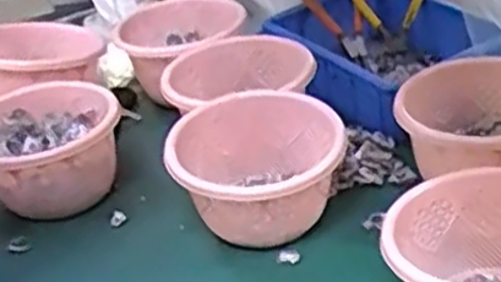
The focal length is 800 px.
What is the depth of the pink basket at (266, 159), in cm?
69.7
